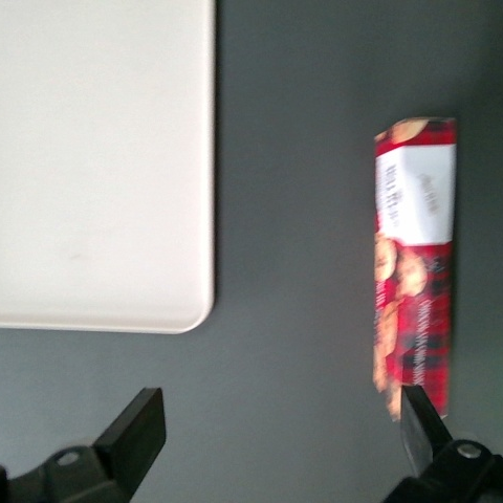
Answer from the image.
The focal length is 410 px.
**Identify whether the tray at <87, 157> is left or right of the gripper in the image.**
left

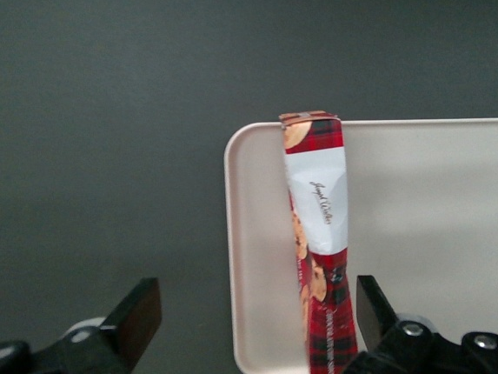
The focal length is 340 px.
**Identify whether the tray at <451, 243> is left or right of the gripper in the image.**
right

